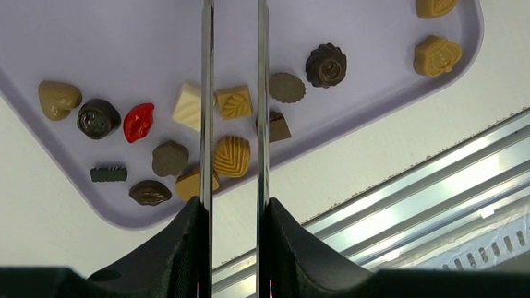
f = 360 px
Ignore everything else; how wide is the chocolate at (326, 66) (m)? Around 0.027m
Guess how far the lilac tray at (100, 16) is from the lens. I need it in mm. Around 238mm
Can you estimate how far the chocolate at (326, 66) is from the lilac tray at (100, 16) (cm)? Around 15.3cm
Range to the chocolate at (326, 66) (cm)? Around 23.7cm
